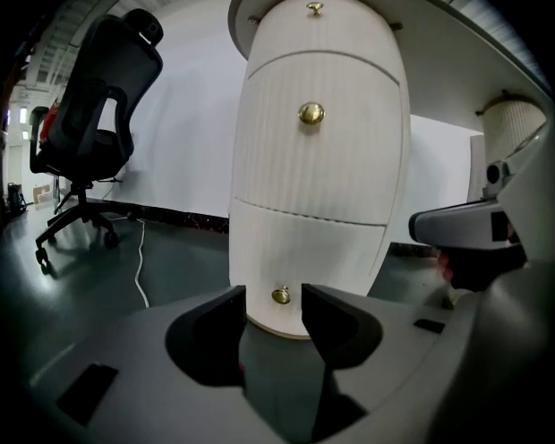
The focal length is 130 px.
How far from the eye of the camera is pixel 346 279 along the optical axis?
0.174m

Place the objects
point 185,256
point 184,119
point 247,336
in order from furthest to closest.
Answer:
1. point 184,119
2. point 185,256
3. point 247,336

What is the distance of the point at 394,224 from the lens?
0.545ft

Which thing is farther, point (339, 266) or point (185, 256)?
point (185, 256)

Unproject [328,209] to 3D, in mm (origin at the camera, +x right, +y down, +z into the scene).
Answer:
(57, -14, 144)

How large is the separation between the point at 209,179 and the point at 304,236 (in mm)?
593

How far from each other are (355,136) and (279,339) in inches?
14.01

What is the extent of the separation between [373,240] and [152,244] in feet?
2.354

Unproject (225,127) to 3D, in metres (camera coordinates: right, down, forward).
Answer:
(-0.239, -0.434, 0.520)

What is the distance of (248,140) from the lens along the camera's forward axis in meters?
0.175

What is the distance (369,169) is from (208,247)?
56.7 cm

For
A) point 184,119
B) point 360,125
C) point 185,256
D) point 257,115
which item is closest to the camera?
point 360,125

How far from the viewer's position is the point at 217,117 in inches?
20.06

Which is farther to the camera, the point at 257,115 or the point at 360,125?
the point at 257,115

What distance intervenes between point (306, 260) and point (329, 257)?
3.0 cm

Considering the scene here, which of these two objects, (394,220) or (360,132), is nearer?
(360,132)

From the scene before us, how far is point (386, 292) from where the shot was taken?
35.5 cm

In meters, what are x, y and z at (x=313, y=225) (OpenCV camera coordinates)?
(0.042, 0.004, 0.152)

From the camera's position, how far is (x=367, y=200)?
0.139 m

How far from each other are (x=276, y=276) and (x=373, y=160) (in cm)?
19.3

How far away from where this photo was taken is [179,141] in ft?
1.792

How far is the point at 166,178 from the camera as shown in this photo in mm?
599

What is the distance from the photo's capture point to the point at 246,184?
18.8 cm
